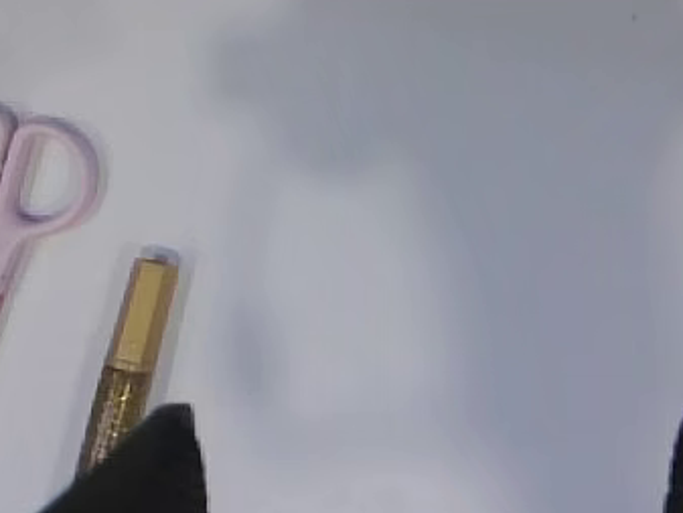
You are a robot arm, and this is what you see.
**Question:** Depth reading at point (667, 98), in centimetres?
**Answer:** 29.8

**Question:** From this vantage point, how far off is point (481, 21), in centimetres?
**Answer:** 30.2

**Question:** How far is point (532, 337) from me, looking through this camera, in centimetres?
**Answer:** 30.3

**Question:** Point (380, 61) — depth, in centimetres?
**Answer:** 30.4

**Question:** Is point (331, 343) nearer than 60 centimetres to the camera or not? (yes/no)
**Answer:** Yes.

**Question:** How far is point (47, 147) from where the picture was taken, in centimetres?
**Answer:** 31.3

